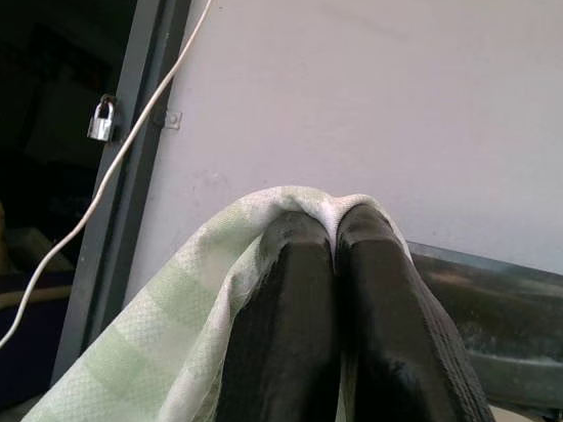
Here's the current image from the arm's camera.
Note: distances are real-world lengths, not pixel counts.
The distance from the spot at x=553, y=74 to the spot at x=466, y=17 is one hundred fifty-three millimetres.
Relative to the camera, the spot at x=179, y=278 sits at a depth of ninety-one millimetres.
The distance between the camera and the spot at x=461, y=215 comes out to six hundred thirteen millimetres.
